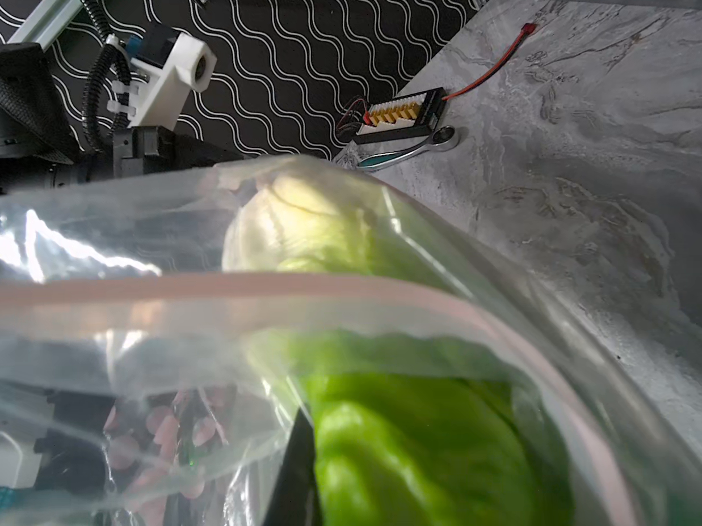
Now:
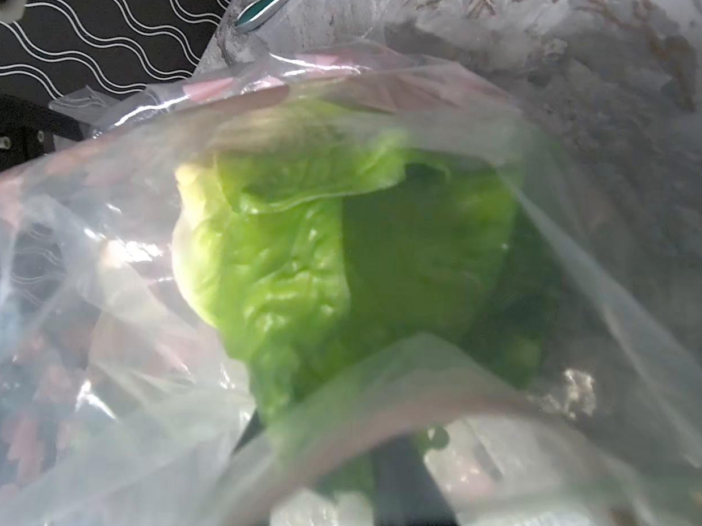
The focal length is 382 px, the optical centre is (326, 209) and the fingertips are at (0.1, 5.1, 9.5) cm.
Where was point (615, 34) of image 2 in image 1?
[623, 249]
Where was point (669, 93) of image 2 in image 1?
[650, 285]
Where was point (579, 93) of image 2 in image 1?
[605, 274]
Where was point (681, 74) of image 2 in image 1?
[656, 277]
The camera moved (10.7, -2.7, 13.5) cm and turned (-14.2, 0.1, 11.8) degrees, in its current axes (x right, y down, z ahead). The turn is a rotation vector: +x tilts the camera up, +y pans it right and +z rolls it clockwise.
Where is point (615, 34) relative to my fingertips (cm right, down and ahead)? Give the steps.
Same point in image 1: (623, 249)
Lens distortion: small, but non-square pixels can throw off triangulation
Depth ≈ 14.7 cm
Right of the camera ≈ 11.2 cm
Down from the camera ≈ -6.3 cm
From the fingertips = (right, down, depth) - fingertips = (11.2, -6.3, 14.7) - (0.1, 5.1, 9.5) = (11.1, -11.4, 5.2) cm
Between the fingers? no
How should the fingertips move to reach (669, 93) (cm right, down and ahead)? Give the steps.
Same point in image 1: (650, 285)
Lens distortion: small, but non-square pixels can throw off triangulation
Depth ≈ 13.0 cm
Right of the camera ≈ 11.7 cm
Down from the camera ≈ -3.7 cm
From the fingertips = (right, down, depth) - fingertips = (11.7, -3.7, 13.0) - (0.1, 5.1, 9.5) = (11.6, -8.8, 3.5) cm
Between the fingers? no
